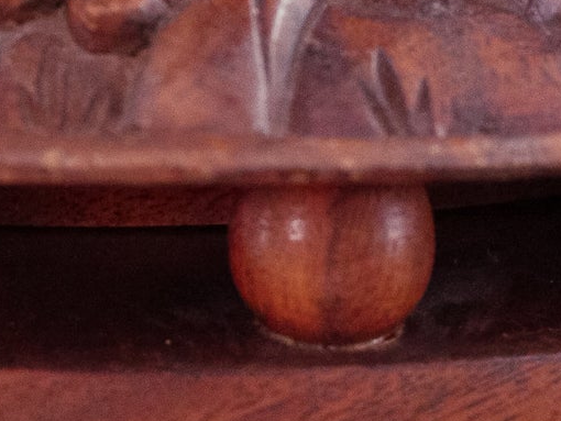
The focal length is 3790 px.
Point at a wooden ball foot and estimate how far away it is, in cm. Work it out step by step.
Pixel: (332, 258)
Edges: (232, 262), (435, 254)
Apparent size = sqrt((435 - 232)^2 + (262 - 254)^2) = 203 px
Physical size ≈ 2.7 cm
Depth = focal length * physical size / apparent size = 3790 * 2.7 / 203 = 50.4 cm
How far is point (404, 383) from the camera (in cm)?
51.0
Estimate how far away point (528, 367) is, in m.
0.515
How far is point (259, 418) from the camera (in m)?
0.509
